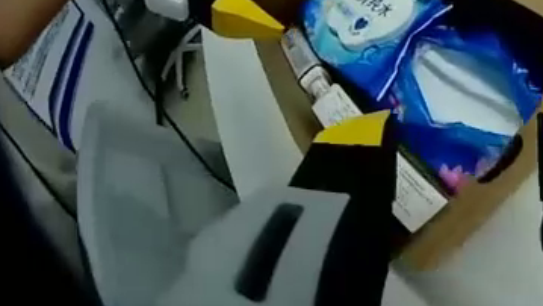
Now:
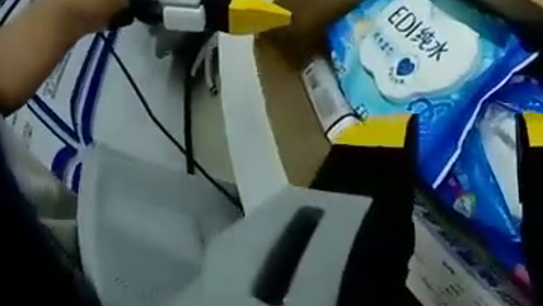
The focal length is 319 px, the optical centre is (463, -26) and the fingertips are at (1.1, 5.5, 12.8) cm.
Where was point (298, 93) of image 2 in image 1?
[278, 53]
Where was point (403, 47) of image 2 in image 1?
[359, 11]
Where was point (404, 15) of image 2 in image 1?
out of view
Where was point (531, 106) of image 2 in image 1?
[453, 46]
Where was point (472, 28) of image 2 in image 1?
out of view
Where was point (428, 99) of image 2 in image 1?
[377, 44]
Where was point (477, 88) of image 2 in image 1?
[409, 30]
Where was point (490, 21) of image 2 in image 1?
out of view
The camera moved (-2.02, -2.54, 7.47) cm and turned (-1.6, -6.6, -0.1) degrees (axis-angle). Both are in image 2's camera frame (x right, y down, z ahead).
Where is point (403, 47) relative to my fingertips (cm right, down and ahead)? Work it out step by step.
In image 1: (359, 11)
Lens distortion: small
Corrected for the turn = (359, 11) rotated by (1.6, 6.6, 0.1) degrees = (399, 1)
Disparity in y = 1 - 47 = -46 px
Pixels from centre = 1 - (-26) = 27 px
Depth = (focal length · move down - pixels from centre · move ahead) / disparity = (319 · (-2.54) - 27 · 7.47) / (-46) = (-810.26 - 201.69) / (-46) = -1011.95 / (-46) = 22.0 cm
Right of the camera ≈ -4.3 cm
Down from the camera ≈ 5.2 cm
Offset = (right, down, depth) - fingertips = (-4.3, 5.2, 22.0) - (1.1, 5.5, 12.8) = (-5.4, -0.3, 9.2) cm
Between the fingers? no
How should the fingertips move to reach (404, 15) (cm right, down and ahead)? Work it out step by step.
In image 1: out of view, so can't triangulate
Estimated depth ≈ 24.6 cm
Right of the camera = (x - centre x) · depth / focal length = (404 - 463) · 24.6 / 319 = -4.5 cm
Down from the camera = (y - centre y) · depth / focal length = (15 - (-26)) · 24.6 / 319 = 3.2 cm
Offset = (right, down, depth) - fingertips = (-4.5, 3.2, 24.6) - (1.1, 5.5, 12.8) = (-5.6, -2.3, 11.8) cm
Between the fingers? no
